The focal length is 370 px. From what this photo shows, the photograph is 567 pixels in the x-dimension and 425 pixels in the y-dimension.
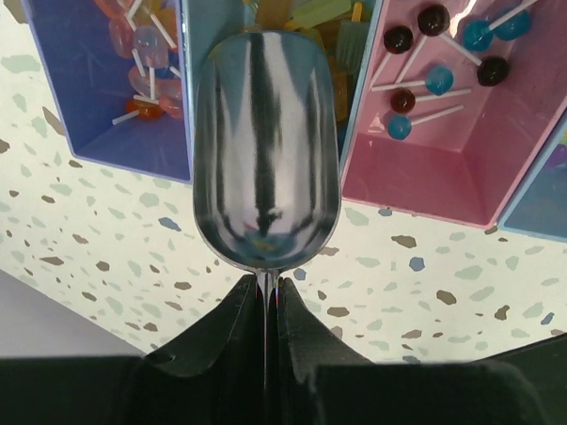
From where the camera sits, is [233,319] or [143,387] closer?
[143,387]

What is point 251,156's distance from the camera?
0.12 metres

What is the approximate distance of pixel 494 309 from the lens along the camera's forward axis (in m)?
0.30

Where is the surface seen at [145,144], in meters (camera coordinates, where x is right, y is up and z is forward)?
(-0.079, 0.039, 0.211)

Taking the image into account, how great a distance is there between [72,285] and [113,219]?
0.15 m

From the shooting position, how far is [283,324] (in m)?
0.10

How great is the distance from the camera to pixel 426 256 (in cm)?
28.0

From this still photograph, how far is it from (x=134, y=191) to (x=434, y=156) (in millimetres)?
236

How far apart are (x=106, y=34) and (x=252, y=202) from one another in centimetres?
15.9

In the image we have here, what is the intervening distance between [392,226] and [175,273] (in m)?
0.22

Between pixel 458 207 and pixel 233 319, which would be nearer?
pixel 233 319

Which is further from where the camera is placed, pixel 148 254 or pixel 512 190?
pixel 148 254

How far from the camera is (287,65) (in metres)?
0.12

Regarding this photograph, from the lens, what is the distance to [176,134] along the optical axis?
222mm

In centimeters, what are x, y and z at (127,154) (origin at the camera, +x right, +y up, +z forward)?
(-8.6, 3.2, 20.3)

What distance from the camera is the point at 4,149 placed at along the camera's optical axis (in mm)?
317

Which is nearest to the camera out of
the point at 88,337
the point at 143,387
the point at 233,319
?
the point at 143,387

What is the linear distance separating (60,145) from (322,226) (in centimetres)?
26.7

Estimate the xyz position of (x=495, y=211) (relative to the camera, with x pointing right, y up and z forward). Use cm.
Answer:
(9.6, 0.1, 16.4)

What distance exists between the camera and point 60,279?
43.1 cm

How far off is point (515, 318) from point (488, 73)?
21.4 cm

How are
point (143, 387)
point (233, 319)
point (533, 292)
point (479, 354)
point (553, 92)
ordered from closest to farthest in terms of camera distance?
point (143, 387) → point (233, 319) → point (553, 92) → point (533, 292) → point (479, 354)

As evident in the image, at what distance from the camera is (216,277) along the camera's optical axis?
0.36 meters
